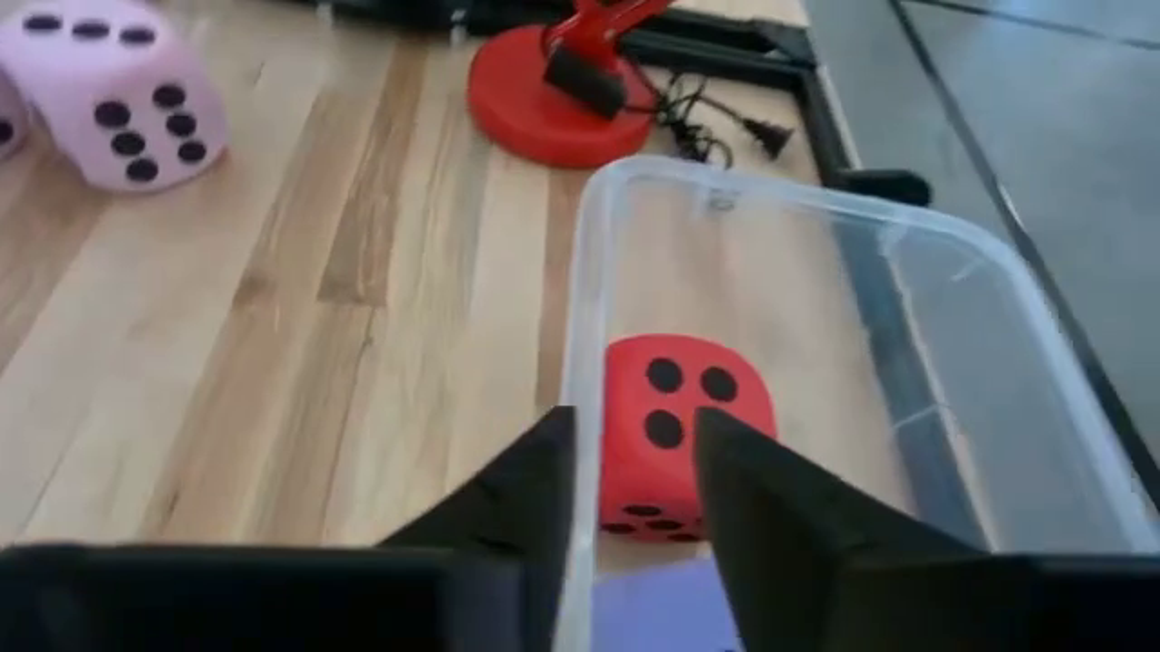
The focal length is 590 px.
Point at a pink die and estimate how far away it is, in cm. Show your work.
Pixel: (102, 66)
Opposite edges: (50, 131), (181, 40)
Apparent size = sqrt((181 - 50)^2 + (131 - 40)^2) = 160 px
Real size: about 8.2 cm
Depth = focal length * real size / apparent size = 590 * 8.2 / 160 = 30.2 cm
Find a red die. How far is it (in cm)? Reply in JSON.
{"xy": [675, 373], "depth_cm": 25.9}
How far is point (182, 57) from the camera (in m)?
0.33
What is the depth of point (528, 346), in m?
0.35
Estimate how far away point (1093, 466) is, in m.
0.20
